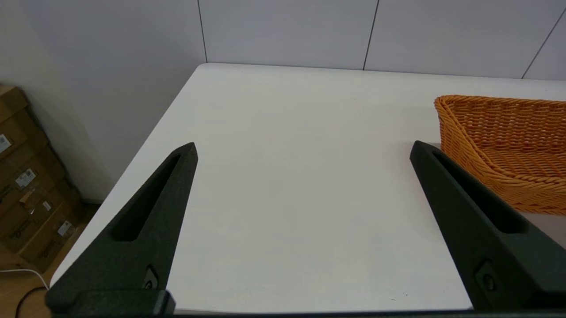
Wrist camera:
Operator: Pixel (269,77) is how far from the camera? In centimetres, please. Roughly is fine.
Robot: 66cm
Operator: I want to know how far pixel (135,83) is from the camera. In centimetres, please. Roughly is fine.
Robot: 77cm
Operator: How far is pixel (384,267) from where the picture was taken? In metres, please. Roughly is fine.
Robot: 0.32m
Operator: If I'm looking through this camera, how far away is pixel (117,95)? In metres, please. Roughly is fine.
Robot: 0.80m
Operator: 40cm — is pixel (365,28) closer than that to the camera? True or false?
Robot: false
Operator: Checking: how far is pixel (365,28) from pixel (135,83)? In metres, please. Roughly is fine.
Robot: 0.61m
